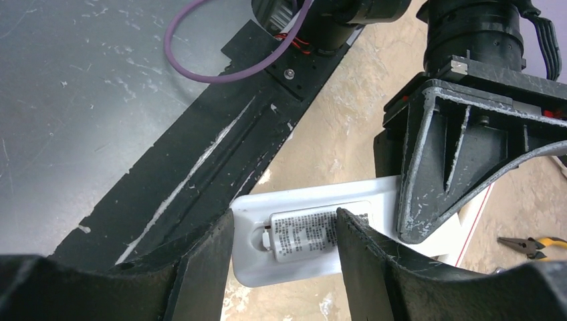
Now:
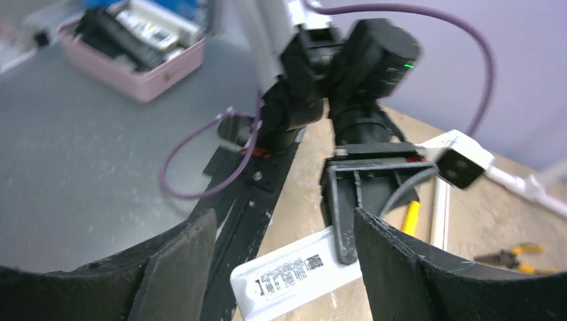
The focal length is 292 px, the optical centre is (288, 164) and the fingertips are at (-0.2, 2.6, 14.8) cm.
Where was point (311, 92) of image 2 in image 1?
out of view
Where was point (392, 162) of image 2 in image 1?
[525, 109]
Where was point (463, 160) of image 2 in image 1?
out of view
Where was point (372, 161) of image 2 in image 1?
[498, 99]
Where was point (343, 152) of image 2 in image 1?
[462, 68]
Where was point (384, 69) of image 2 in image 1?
out of view
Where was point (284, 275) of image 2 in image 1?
[311, 230]
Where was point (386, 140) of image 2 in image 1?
[519, 69]
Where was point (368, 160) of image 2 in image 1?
[492, 95]
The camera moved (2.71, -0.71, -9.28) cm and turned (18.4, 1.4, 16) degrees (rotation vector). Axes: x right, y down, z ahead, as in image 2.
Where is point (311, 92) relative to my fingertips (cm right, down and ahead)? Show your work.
Same point in image 1: out of view, so can't triangulate
Estimated depth ≈ 35.0 cm
Right of the camera = (x − centre x) × depth ÷ focal length = (311 − 288) × 35.0 ÷ 292 = 2.8 cm
Down from the camera = (y − centre y) × depth ÷ focal length = (92 − 164) × 35.0 ÷ 292 = -8.6 cm
From the fingertips = (right, down, depth) − fingertips = (2.8, -8.6, 35.0) − (-0.2, 2.6, 14.8) = (3.0, -11.2, 20.2) cm
Between the fingers? no
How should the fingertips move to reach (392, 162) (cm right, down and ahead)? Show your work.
Same point in image 1: (525, 109)
Lens distortion: small
Corrected for the turn = (525, 109) rotated by (-18.4, -1.4, -16) degrees = (494, 144)
Disparity in x = 494 − 392 = 102 px
Pixels from centre = 494 − 288 = 206 px
Depth = (focal length × move right − pixels from centre × move ahead) ÷ disparity = (292 × 2.71 − 206 × (-9.28)) ÷ 102 = (791.32 − (-1911.68)) ÷ 102 = 2703 ÷ 102 = 26.5 cm
Right of the camera = (x − centre x) × depth ÷ focal length = (392 − 288) × 26.5 ÷ 292 = 9.4 cm
Down from the camera = (y − centre y) × depth ÷ focal length = (162 − 164) × 26.5 ÷ 292 = -0.2 cm
From the fingertips = (right, down, depth) − fingertips = (9.4, -0.2, 26.5) − (-0.2, 2.6, 14.8) = (9.6, -2.8, 11.7) cm
Between the fingers? no
